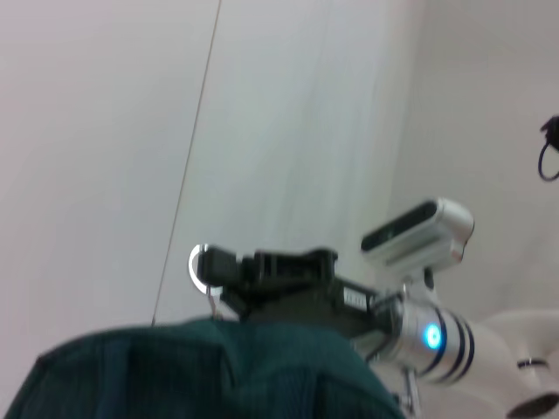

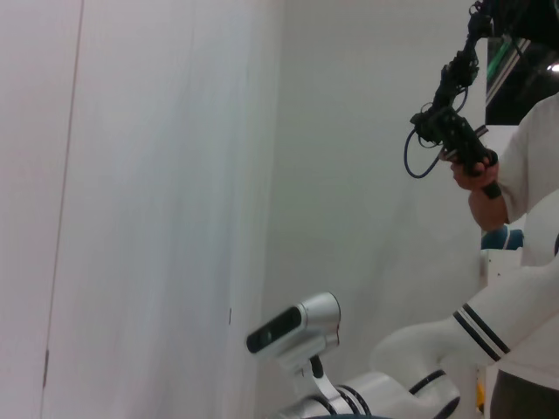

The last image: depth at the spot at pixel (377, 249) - 164.9 cm
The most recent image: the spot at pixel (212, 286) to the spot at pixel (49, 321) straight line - 55.6 cm
